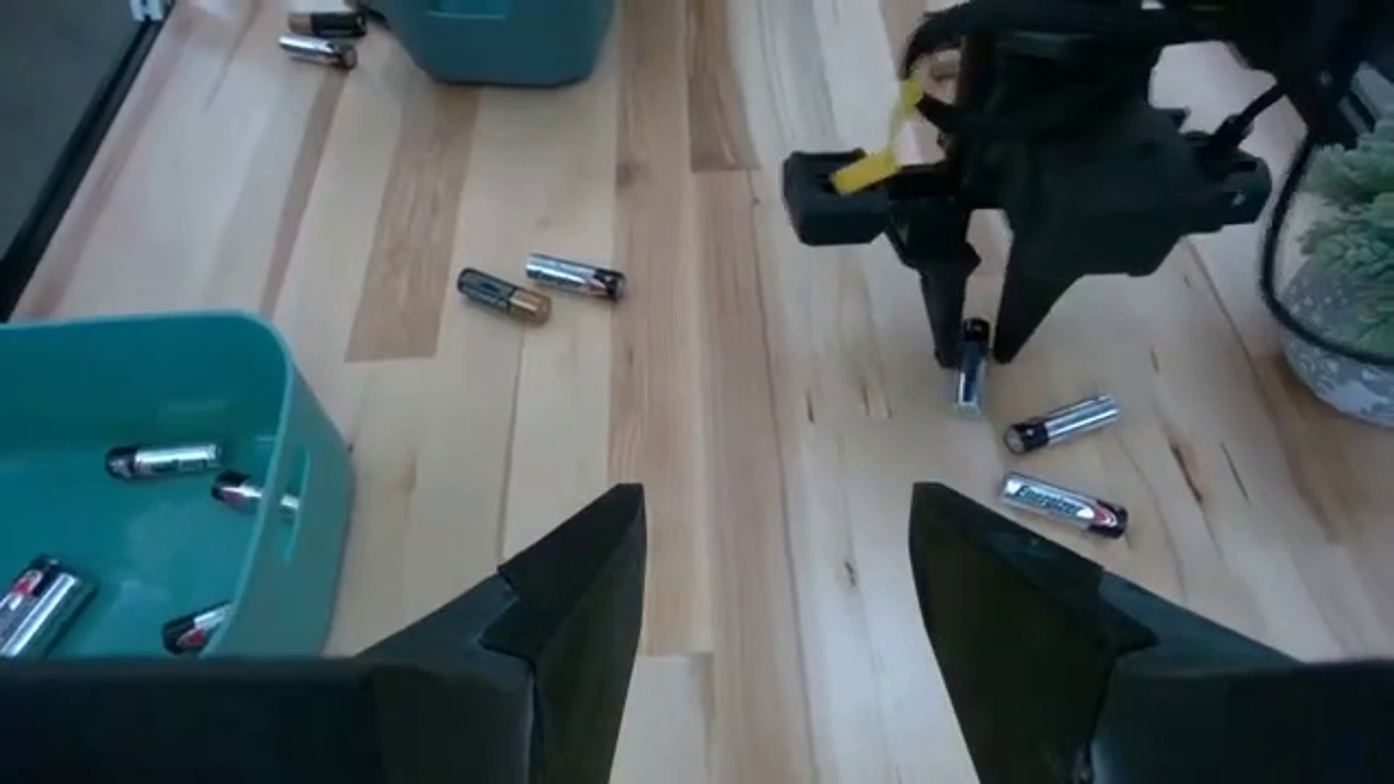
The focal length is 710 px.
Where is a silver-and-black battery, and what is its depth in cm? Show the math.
Position in the image: (186, 458)
Opposite edges: (105, 464), (220, 458)
Size in pixels = √((220 − 105)² + (464 − 458)²) = 115 px
Real size ≈ 5.0 cm
Distance from the camera = focal length × real size ÷ size in pixels = 710 × 5.0 ÷ 115 = 30.9 cm
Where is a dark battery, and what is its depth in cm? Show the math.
Position in the image: (482, 286)
Opposite edges: (458, 278), (547, 314)
Size in pixels = √((547 − 458)² + (314 − 278)²) = 96 px
Real size ≈ 5.1 cm
Distance from the camera = focal length × real size ÷ size in pixels = 710 × 5.1 ÷ 96 = 37.7 cm
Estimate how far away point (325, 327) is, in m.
0.36
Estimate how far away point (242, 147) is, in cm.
42.8
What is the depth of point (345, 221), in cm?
39.4
